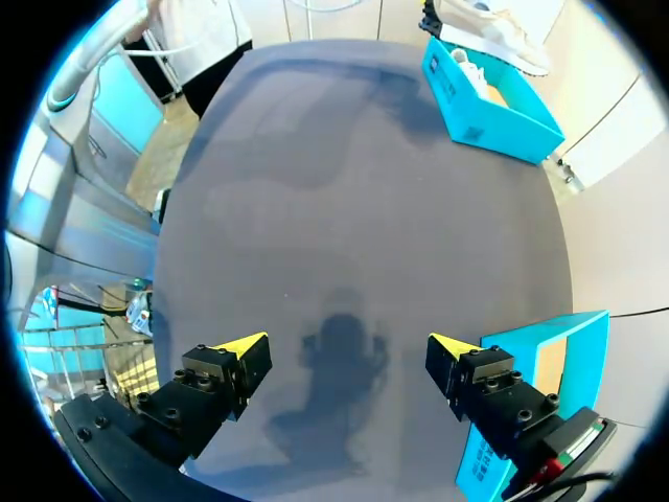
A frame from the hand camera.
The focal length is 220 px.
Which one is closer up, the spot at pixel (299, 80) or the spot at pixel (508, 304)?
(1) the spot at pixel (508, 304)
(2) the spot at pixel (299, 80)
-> (1)
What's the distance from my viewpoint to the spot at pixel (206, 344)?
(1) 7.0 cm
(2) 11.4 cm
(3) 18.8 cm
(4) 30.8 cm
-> (4)
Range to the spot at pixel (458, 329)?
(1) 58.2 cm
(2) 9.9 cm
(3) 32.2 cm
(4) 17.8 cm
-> (3)
